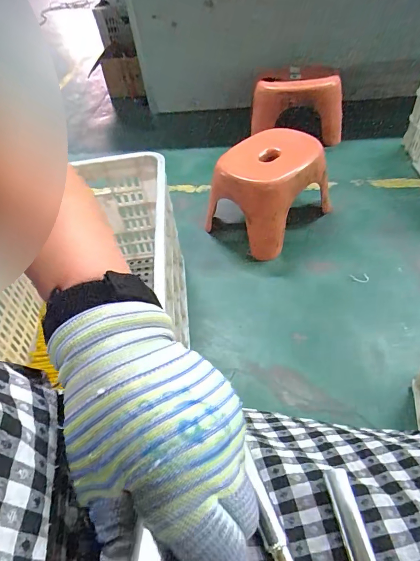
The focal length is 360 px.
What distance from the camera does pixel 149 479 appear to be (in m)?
0.14

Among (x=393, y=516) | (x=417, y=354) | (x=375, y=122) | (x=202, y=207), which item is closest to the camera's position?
(x=393, y=516)

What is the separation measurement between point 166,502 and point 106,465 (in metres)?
0.03

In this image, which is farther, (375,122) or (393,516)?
(375,122)

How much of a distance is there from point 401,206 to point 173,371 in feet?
3.13

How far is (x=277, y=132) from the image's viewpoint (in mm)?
902

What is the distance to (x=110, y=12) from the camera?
1.56 m

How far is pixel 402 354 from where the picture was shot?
2.243 feet

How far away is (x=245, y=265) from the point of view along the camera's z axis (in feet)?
2.87

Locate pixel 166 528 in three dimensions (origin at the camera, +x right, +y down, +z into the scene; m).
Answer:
(-0.017, 0.095, 0.140)

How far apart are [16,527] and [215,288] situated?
709mm

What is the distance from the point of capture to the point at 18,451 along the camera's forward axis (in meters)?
0.15

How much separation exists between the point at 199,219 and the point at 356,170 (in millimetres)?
526

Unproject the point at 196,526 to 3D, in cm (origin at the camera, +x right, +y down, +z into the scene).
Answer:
(-0.5, 9.4, 13.8)

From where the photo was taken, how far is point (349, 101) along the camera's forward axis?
1.35 meters

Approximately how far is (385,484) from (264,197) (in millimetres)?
634

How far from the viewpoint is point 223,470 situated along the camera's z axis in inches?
6.14

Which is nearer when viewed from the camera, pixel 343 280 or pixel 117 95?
pixel 343 280

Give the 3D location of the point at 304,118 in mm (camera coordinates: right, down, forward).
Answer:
(305, -522, 1167)

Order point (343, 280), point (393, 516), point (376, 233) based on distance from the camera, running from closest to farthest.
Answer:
point (393, 516), point (343, 280), point (376, 233)

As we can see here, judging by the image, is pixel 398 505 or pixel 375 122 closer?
pixel 398 505

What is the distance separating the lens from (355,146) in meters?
1.11

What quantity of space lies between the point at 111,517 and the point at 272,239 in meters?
0.71
